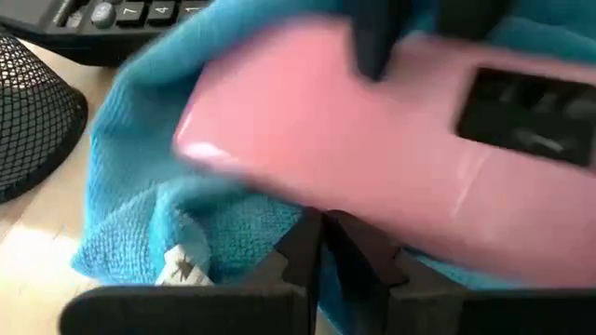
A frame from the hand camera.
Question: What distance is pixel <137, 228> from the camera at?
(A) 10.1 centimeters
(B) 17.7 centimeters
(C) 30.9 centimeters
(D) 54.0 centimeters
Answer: A

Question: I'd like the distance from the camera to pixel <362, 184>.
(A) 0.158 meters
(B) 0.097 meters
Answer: B

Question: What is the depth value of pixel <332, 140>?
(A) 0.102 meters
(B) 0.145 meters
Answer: A

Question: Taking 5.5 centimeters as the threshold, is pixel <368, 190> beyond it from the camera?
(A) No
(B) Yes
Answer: B

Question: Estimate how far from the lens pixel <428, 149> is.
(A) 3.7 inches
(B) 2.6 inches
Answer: A

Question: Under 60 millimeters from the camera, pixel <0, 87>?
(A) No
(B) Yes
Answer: A

